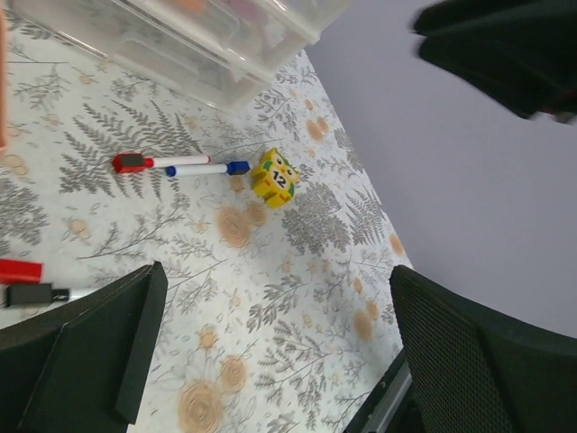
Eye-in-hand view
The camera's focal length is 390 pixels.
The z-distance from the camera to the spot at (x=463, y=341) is 8.9 centimeters.
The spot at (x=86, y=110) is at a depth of 32.1 centimeters.
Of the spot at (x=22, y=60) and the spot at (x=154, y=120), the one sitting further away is the spot at (x=154, y=120).
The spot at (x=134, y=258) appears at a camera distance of 29.9 centimeters.
